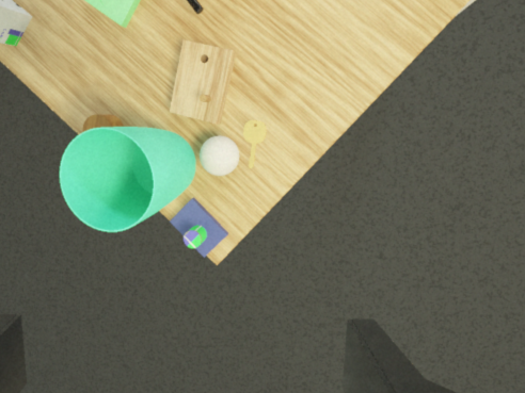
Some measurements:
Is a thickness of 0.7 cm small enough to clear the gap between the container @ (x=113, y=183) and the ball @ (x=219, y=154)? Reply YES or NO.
YES

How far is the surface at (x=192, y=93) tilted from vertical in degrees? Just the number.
90

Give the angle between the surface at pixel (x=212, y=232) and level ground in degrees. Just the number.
2

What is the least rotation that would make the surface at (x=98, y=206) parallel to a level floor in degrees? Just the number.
89

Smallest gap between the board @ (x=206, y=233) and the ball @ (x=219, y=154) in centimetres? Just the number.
4.5

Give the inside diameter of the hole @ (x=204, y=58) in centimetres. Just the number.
0.9

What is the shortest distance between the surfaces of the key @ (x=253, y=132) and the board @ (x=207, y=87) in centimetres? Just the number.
2.9

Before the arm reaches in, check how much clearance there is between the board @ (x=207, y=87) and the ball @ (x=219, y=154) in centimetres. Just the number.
1.3

